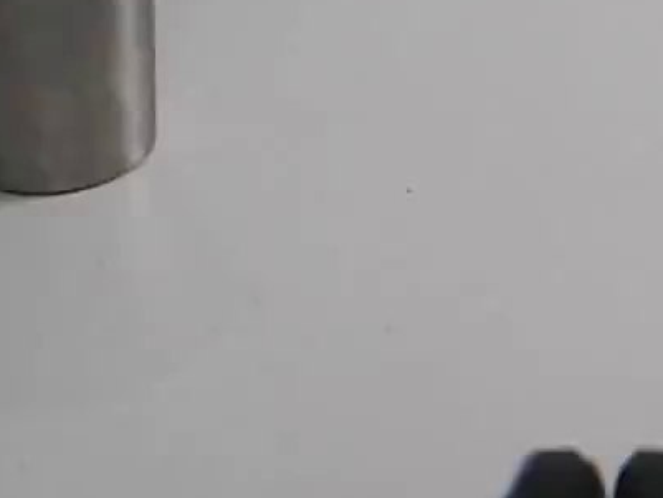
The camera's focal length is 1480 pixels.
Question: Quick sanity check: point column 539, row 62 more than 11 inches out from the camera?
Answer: Yes.

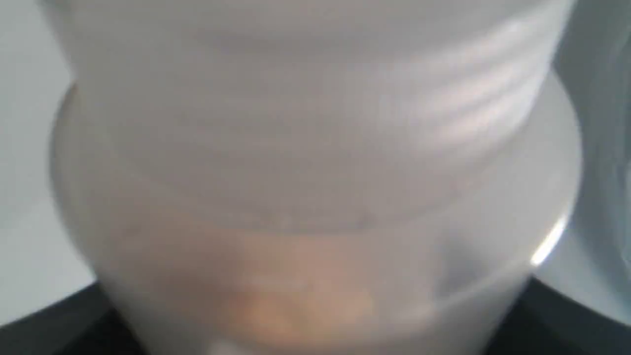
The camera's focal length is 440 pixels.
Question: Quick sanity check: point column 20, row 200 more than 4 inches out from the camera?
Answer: Yes.

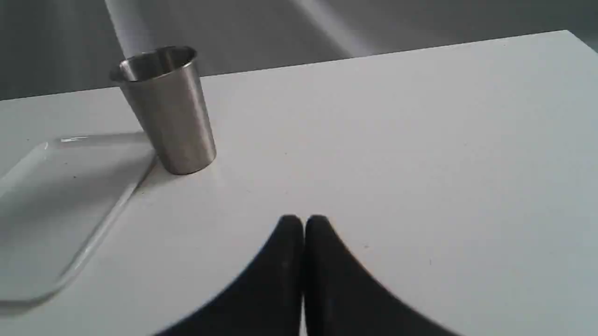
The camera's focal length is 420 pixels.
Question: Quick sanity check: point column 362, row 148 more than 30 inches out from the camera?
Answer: No.

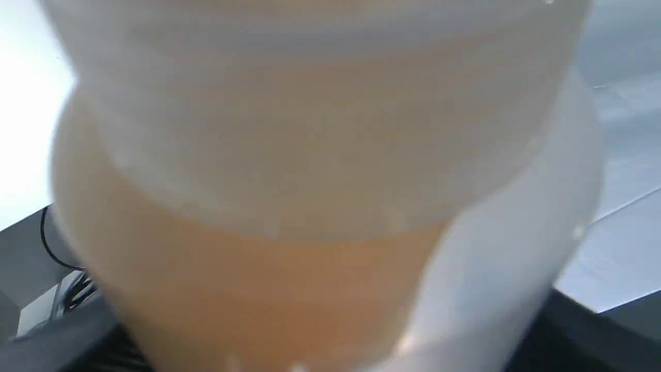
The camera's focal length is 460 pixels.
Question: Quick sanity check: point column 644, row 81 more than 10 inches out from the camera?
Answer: Yes.

